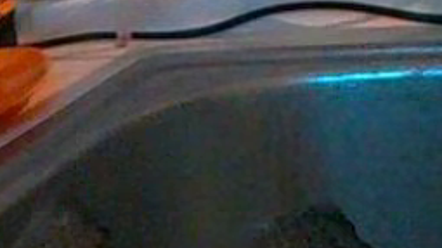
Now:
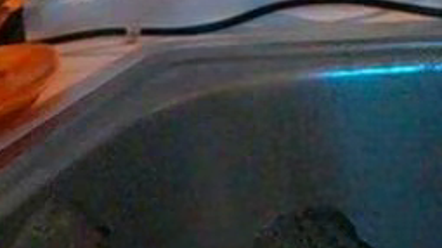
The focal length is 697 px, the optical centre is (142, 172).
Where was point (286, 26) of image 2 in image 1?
[278, 31]
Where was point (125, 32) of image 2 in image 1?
[116, 36]
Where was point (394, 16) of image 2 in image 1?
[383, 21]
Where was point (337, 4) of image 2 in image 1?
[326, 9]
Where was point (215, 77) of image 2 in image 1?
[206, 81]
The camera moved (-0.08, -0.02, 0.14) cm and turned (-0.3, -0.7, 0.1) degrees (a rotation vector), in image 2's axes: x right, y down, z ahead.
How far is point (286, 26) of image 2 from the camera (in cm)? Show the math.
Match in image 1: (278, 31)
Lens distortion: small
Corrected for the turn = (278, 31) rotated by (0.3, 0.7, -0.1) degrees = (287, 27)
Shift in x = 287 - 286 = 1 px, too small to triangulate
Depth ≈ 43.5 cm
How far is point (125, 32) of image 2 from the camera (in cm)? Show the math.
Match in image 1: (116, 36)
Lens distortion: small
Corrected for the turn = (116, 36) rotated by (0.3, 0.7, -0.1) degrees = (124, 32)
Shift in x = 124 - 125 = -1 px, too small to triangulate
Depth ≈ 48.7 cm
